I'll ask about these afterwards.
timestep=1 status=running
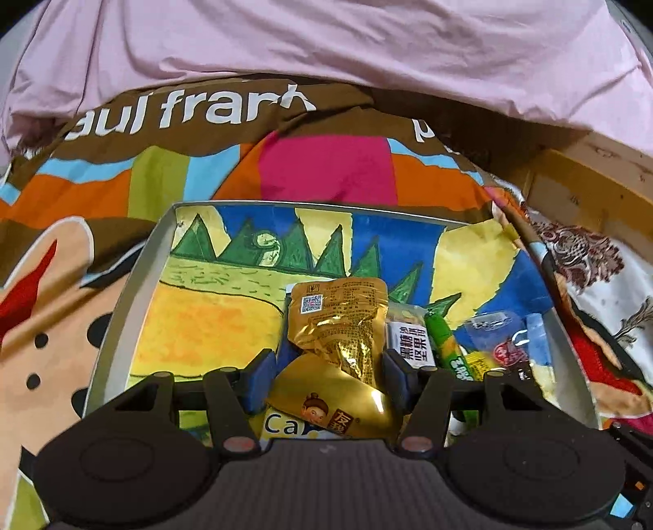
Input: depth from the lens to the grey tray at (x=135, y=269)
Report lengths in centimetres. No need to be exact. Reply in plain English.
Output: Looking through the camera, the grey tray at (x=135, y=269) is about 20 cm away.
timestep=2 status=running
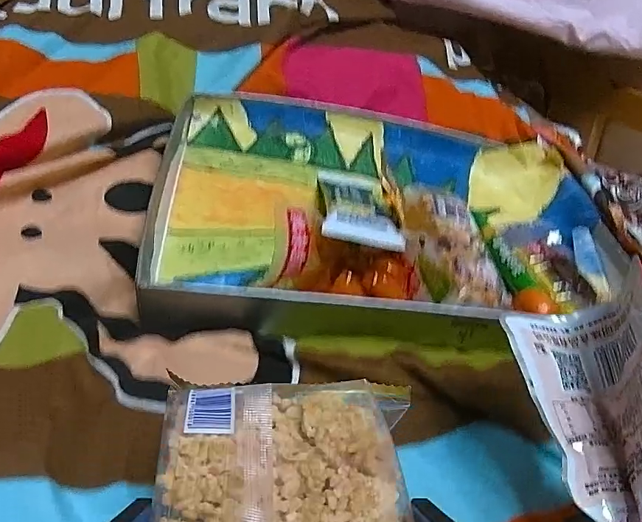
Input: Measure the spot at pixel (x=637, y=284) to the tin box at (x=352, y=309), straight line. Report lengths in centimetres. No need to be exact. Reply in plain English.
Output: The real-world distance between the spot at pixel (x=637, y=284) and the tin box at (x=352, y=309) is approximately 14 cm.
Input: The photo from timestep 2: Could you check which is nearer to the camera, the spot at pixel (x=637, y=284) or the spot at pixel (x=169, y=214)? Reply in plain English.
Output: Checking the spot at pixel (x=637, y=284) against the spot at pixel (x=169, y=214), the one with less depth is the spot at pixel (x=637, y=284).
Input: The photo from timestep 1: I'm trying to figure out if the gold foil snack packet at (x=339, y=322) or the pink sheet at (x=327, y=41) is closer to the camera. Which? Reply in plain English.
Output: Weighing the gold foil snack packet at (x=339, y=322) against the pink sheet at (x=327, y=41) for camera distance, the nearer is the gold foil snack packet.
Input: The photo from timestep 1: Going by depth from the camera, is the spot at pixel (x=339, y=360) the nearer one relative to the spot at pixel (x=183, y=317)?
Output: yes
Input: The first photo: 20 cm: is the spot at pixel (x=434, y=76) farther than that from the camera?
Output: yes
